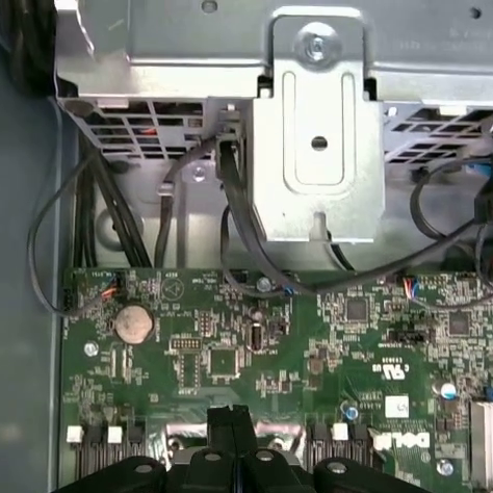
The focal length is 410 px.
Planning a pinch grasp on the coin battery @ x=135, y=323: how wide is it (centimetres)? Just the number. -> 2.0
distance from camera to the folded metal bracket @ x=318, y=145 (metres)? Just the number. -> 0.151
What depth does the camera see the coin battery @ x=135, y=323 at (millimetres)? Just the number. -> 220
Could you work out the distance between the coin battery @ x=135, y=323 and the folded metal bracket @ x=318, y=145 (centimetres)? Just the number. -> 13.0
